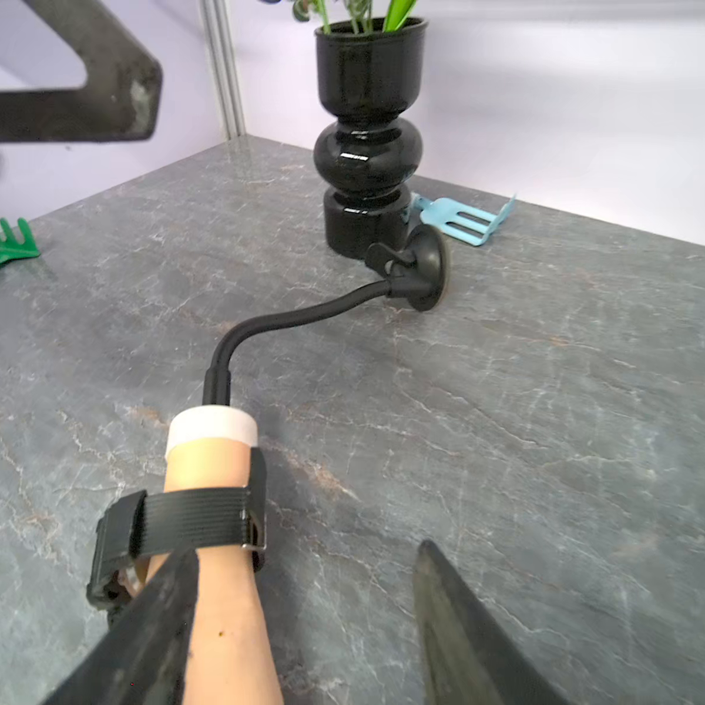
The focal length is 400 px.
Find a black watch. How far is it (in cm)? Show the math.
Location: (202, 517)
Edges: (92, 564), (264, 505)
Apparent size = sqrt((264 - 92)^2 + (564 - 505)^2) = 182 px
Physical size: about 7.6 cm
Depth = focal length * physical size / apparent size = 400 * 7.6 / 182 = 16.7 cm
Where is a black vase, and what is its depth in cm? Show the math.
Location: (366, 150)
Edges: (318, 137), (421, 138)
Apparent size = sqrt((421 - 318)^2 + (138 - 137)^2) = 103 px
Physical size: about 9.7 cm
Depth = focal length * physical size / apparent size = 400 * 9.7 / 103 = 37.7 cm
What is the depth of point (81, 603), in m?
0.211
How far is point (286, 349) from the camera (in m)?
0.333
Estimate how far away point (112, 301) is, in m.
0.415
